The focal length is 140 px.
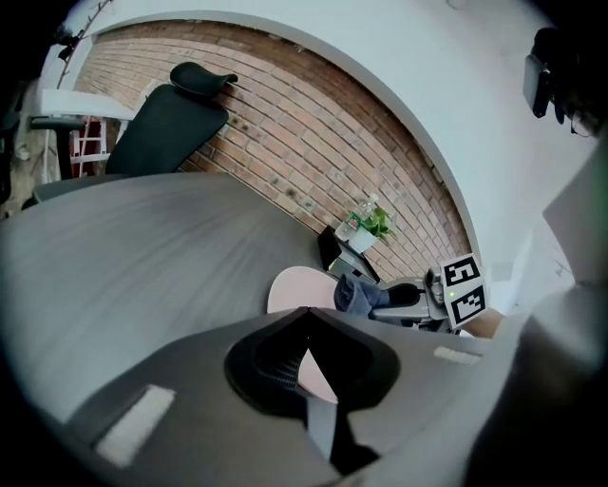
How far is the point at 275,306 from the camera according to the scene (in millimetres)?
192

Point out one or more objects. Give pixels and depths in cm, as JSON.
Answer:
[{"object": "plate", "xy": [291, 289], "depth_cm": 25.4}, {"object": "cloth", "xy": [350, 295], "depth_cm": 22.7}]

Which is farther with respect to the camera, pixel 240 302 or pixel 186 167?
pixel 186 167

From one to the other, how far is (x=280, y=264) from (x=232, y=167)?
0.544 metres

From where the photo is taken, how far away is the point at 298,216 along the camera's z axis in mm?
682

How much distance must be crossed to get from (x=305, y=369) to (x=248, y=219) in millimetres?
363

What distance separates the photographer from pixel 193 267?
0.556ft

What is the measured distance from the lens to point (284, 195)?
641 millimetres

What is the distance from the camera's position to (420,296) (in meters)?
0.194

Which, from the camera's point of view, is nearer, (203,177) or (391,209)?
(203,177)

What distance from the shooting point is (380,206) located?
2.190ft

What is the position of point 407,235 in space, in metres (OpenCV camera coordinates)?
(0.600, -0.022, 0.734)

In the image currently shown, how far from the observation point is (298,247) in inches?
17.69

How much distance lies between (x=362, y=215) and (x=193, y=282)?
0.566 metres

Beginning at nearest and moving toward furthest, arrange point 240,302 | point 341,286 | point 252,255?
point 240,302
point 341,286
point 252,255

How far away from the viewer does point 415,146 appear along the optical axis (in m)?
0.540

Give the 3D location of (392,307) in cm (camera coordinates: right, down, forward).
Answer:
(14.6, 11.4, 20.3)

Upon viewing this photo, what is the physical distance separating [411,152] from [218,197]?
0.864 m
